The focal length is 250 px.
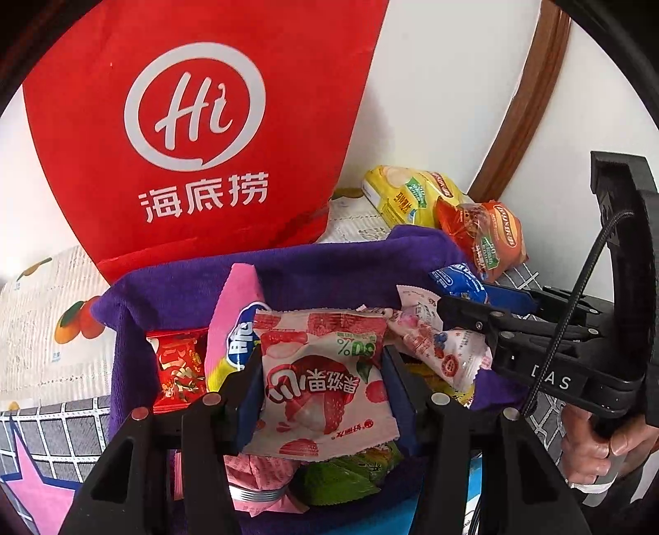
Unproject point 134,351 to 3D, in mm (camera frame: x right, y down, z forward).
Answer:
(-139, 48, 141)

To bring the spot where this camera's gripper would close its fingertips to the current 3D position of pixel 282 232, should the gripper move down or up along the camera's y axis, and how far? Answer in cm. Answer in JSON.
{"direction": "up", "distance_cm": 8.1}

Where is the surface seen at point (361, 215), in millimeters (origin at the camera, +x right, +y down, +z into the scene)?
(48, -93, 324)

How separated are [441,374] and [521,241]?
1.020ft

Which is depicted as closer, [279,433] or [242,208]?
[279,433]

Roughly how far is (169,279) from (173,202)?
64mm

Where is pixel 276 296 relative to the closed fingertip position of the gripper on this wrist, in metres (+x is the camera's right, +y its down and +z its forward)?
(-0.041, -0.026, 0.084)

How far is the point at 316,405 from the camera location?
9.1 centimetres

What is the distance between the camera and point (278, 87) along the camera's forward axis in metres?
0.111

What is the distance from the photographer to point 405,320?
0.171 meters

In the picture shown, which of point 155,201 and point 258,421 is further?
point 155,201

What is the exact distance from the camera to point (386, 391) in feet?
0.321

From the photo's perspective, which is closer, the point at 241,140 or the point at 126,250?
the point at 241,140

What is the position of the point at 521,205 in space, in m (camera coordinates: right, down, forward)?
(0.460, -0.187, 0.438)

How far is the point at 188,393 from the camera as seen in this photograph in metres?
0.138

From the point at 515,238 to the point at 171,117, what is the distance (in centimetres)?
42.1

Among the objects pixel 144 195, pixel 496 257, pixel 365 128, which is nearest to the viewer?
pixel 144 195

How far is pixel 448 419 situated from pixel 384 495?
0.131 m

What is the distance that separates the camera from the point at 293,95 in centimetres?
12.0

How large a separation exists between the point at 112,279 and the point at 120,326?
5.7 centimetres

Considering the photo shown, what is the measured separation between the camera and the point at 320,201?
0.210 m

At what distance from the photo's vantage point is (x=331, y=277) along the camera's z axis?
9.20 inches

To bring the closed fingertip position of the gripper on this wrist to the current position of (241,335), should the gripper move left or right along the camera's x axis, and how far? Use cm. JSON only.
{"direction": "left", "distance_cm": 4.2}

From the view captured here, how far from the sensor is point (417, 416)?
69 millimetres

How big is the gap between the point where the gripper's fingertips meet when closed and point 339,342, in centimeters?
2.7

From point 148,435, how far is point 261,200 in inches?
6.60

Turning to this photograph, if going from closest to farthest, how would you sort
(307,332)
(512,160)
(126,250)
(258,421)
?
(258,421) → (307,332) → (126,250) → (512,160)
